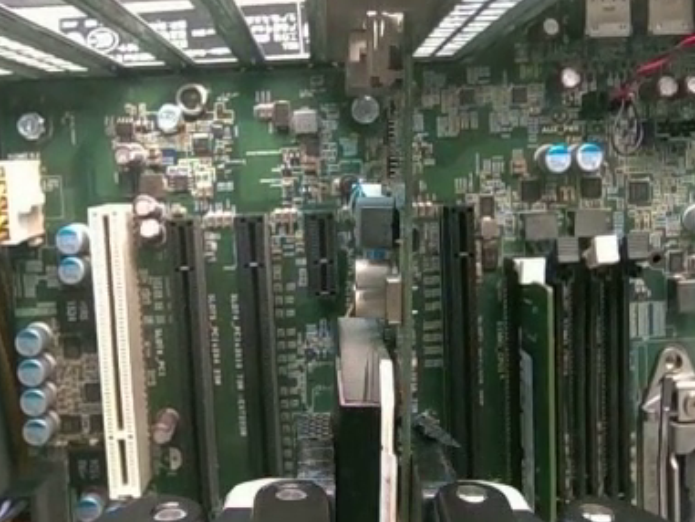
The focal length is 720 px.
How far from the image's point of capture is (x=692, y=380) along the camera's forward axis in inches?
8.92

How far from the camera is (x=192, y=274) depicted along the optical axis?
21.4 centimetres

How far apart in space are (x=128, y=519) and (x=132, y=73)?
147 mm

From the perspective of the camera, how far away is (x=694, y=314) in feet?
0.741

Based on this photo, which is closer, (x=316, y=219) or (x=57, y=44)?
(x=57, y=44)

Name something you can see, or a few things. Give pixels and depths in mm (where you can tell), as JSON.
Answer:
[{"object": "motherboard", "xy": [247, 134], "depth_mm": 214}, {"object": "gpu", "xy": [360, 473]}]

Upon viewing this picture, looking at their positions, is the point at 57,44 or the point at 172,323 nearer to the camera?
the point at 57,44

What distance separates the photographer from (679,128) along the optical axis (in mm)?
214

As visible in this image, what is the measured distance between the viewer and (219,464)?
0.741 feet

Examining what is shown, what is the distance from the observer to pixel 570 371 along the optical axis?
22.4 centimetres

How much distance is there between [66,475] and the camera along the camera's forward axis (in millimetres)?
221

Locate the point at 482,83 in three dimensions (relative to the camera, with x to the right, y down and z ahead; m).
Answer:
(0.041, -0.054, 0.214)

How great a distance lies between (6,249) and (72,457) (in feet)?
0.219

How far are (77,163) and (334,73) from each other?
0.082 m

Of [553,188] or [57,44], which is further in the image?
[553,188]

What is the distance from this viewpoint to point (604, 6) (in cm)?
19.8

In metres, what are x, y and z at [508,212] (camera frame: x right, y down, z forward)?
(0.049, -0.015, 0.220)

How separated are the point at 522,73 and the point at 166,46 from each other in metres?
0.105
